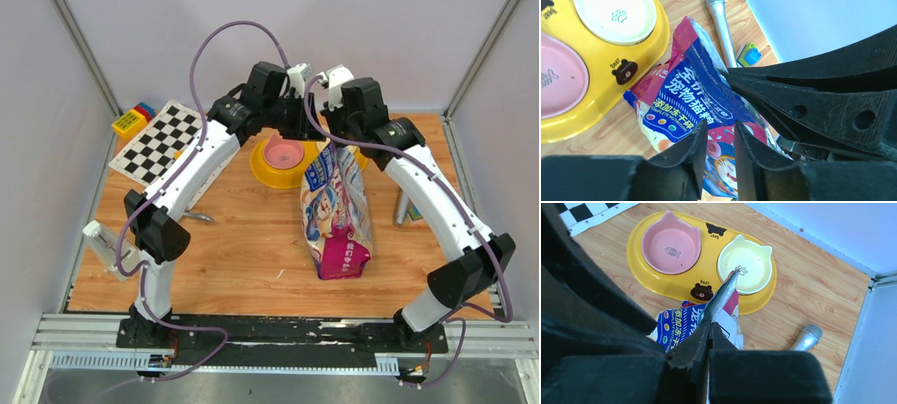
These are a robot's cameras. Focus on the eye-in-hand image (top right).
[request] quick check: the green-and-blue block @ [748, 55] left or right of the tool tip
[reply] The answer is right.
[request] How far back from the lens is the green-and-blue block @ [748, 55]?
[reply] Its depth is about 18.8 inches.
